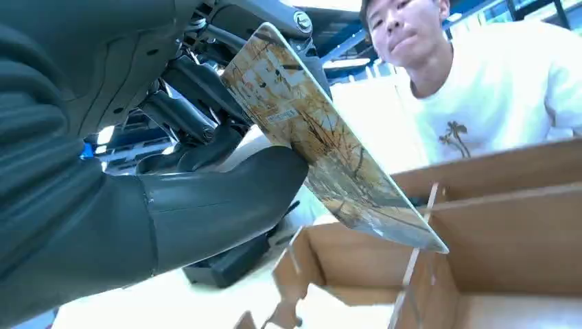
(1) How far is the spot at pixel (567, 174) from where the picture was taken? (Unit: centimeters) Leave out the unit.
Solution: 12
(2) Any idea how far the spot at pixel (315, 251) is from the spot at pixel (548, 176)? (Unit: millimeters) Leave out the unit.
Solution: 135
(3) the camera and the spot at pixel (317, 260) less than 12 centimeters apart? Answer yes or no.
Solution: no
